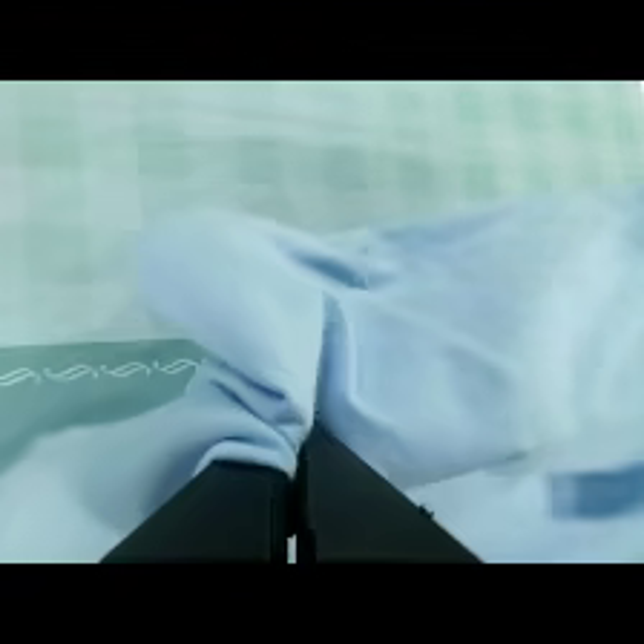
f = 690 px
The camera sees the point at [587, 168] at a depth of 721 millimetres.
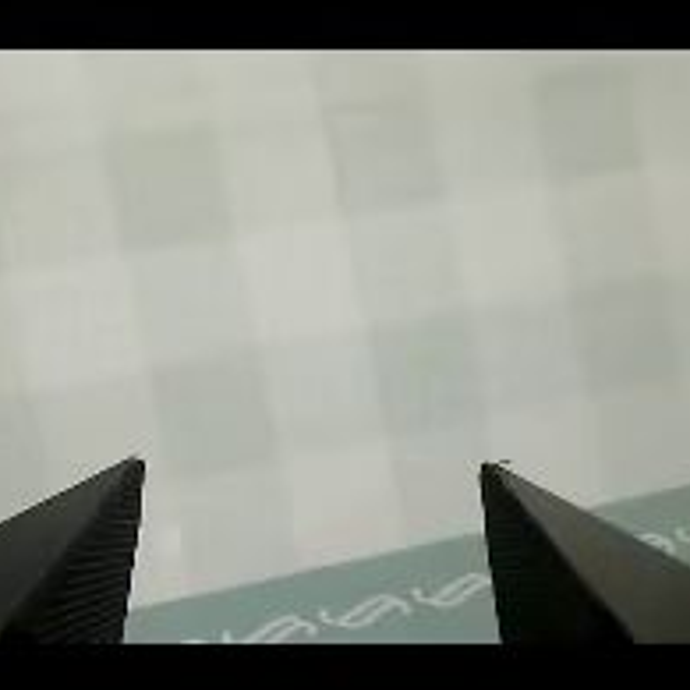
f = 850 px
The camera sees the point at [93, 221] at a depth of 289 millimetres.
